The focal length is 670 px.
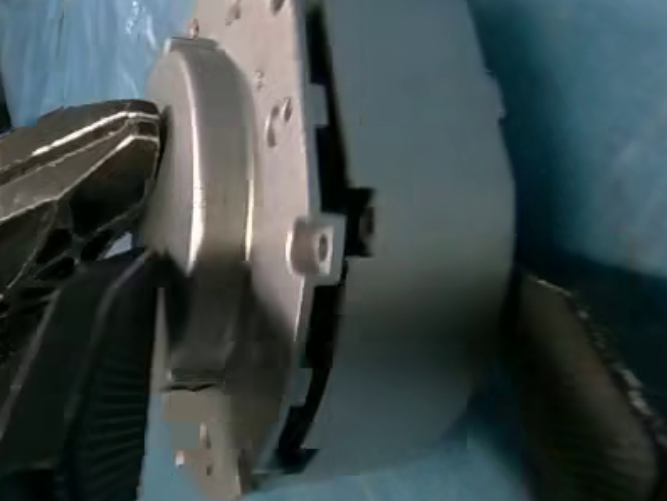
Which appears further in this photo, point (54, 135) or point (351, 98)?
point (54, 135)

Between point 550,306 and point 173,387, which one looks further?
point 173,387

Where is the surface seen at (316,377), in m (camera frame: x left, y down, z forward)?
(0.002, 0.016, 0.085)

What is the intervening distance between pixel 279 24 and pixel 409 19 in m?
0.017

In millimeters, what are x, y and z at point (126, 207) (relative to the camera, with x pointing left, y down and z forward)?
(36, -7, 113)

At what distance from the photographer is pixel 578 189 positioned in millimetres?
97

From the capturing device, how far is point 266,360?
0.087 meters

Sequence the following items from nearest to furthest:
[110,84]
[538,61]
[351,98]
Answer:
[351,98]
[538,61]
[110,84]

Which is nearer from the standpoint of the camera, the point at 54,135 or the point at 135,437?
the point at 135,437

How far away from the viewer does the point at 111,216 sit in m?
0.114

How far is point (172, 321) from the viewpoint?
0.329ft

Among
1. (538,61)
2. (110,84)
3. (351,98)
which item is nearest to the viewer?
(351,98)

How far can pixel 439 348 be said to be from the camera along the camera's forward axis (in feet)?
0.283

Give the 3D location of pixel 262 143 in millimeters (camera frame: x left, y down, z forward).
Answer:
(10, -14, 89)

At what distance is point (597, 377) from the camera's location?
0.241 ft

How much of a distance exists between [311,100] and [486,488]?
0.224ft

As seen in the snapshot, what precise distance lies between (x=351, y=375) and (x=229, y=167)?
32 millimetres

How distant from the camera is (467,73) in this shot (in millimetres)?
88

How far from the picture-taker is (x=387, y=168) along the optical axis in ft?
0.263

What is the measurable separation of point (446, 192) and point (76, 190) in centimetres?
6.4

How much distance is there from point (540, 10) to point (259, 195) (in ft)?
0.169

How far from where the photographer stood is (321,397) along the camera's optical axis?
0.084 m

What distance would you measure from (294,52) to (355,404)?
45 millimetres
